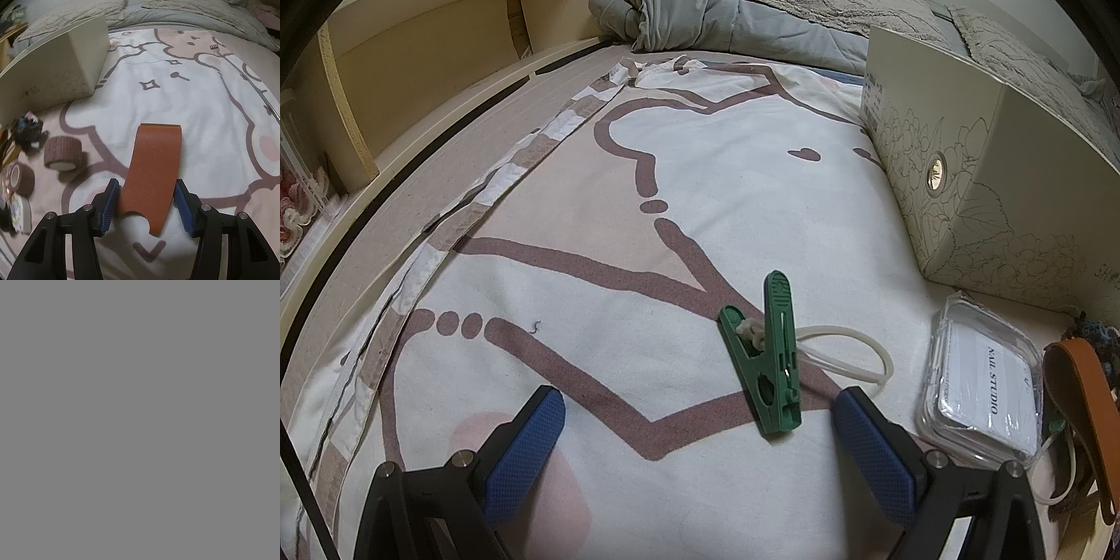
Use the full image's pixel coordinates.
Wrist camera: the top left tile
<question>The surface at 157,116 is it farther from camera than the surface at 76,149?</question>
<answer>Yes.</answer>
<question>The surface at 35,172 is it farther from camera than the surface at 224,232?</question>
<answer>Yes.</answer>
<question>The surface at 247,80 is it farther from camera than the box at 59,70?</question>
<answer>Yes.</answer>
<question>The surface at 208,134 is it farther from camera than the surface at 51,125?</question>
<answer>No.</answer>
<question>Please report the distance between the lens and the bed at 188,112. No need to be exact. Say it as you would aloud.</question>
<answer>Sixteen centimetres.</answer>
